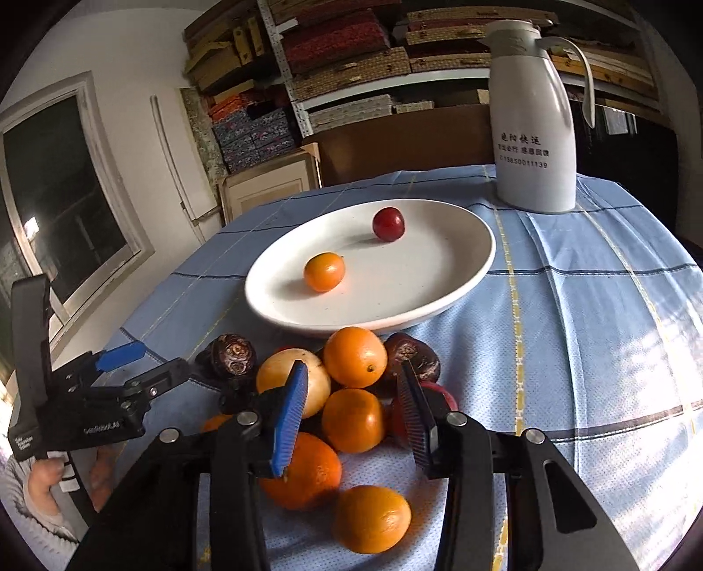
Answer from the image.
<question>If you measured straight from pixel (235, 499) to pixel (287, 390) with a ruler, what would you get?</question>
<answer>51 mm</answer>
<question>Determine whether pixel (287, 390) is located at a distance greater than 40 mm from the camera.</question>
<answer>yes</answer>
<question>Depth ordering question: pixel (235, 499) in front of pixel (385, 84) relative to the camera?</question>
<answer>yes</answer>
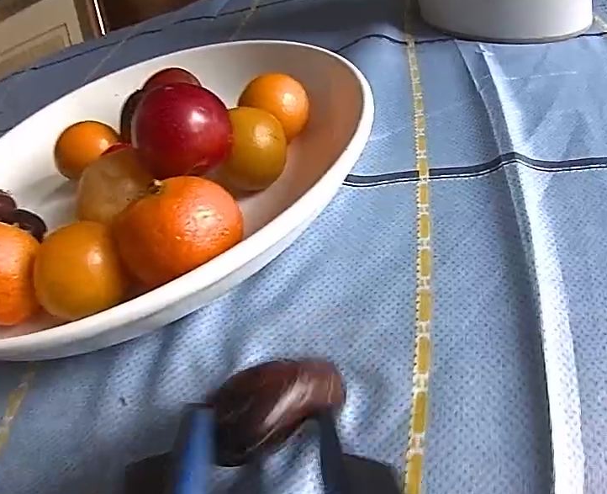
<question>If you measured straight from pixel (69, 416) to pixel (295, 407) with a ruler, what would you get?</question>
<answer>101 mm</answer>
<question>Determine whether pixel (295, 407) is located at a distance greater than 300 mm from the camera.</question>
<answer>no</answer>
<question>Depth ordering question: pixel (73, 162) in front of pixel (166, 111) relative to the camera?</question>
<answer>no</answer>
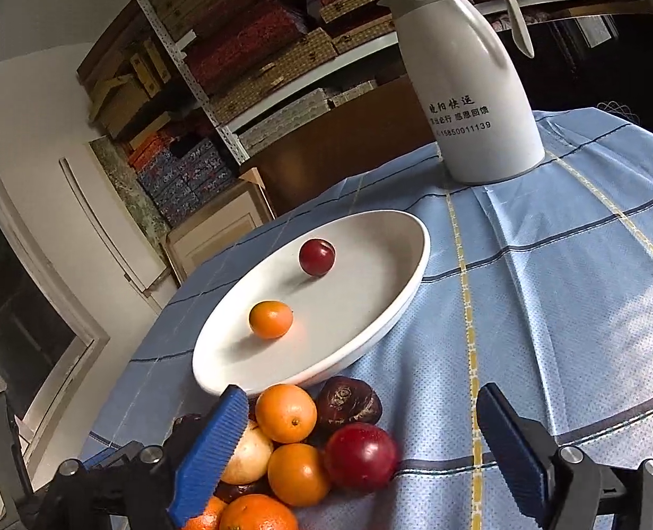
<question>If you measured straight from pixel (353, 132) to pixel (621, 252) with a ruler, what would you get?</question>
<answer>1097 mm</answer>
<question>Determine whether pixel (234, 97) is located at a distance greater than 2000 mm from the camera.</question>
<answer>no</answer>
<question>Depth ordering question: pixel (355, 120) in front of pixel (576, 220) relative to the camera?</question>
<answer>no</answer>
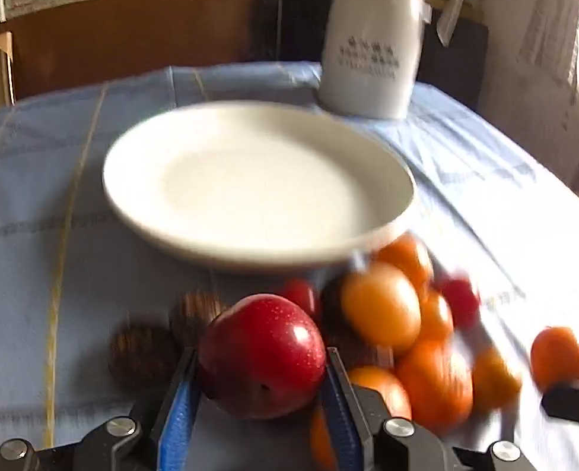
<question>If you measured straight from pixel (272, 334) to pixel (511, 339) with a ruler, what would you get?</question>
<answer>215 mm</answer>
<question>Determine whether pixel (511, 339) is located at a distance greater than 100 mm from the camera.</question>
<answer>yes</answer>
<question>Depth ordering question: pixel (388, 271) in front of pixel (315, 336) relative to the camera?</question>
<answer>no</answer>
